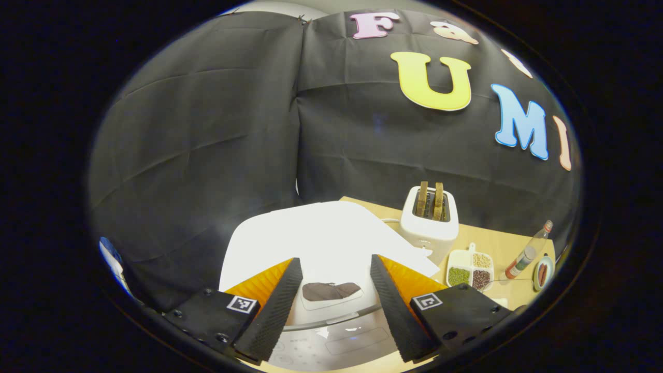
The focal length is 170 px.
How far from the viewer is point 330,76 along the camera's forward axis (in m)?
0.609

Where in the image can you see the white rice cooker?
(321, 235)

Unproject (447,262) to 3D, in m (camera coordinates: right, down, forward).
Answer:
(0.340, 0.248, 0.360)

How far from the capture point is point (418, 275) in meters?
0.097

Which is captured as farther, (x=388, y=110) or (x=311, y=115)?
(x=311, y=115)

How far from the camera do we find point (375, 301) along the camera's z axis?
0.356 ft

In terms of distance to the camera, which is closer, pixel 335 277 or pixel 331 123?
pixel 335 277

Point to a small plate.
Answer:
(543, 272)

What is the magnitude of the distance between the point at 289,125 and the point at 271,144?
151mm

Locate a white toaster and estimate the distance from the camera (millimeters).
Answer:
[430,224], 309 millimeters

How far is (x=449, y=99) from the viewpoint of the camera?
0.430 meters

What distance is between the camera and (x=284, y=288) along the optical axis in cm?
9.2

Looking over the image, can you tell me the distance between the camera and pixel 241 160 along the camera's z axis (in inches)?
26.12

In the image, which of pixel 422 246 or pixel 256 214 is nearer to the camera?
pixel 422 246

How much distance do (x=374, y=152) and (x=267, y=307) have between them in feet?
2.323

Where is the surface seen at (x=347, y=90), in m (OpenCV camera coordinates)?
(0.063, -0.504, 0.612)

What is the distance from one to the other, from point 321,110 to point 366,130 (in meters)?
0.252

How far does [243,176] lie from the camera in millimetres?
696

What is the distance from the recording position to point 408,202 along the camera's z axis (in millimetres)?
408

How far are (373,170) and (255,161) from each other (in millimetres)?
556

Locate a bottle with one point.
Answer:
[528, 251]
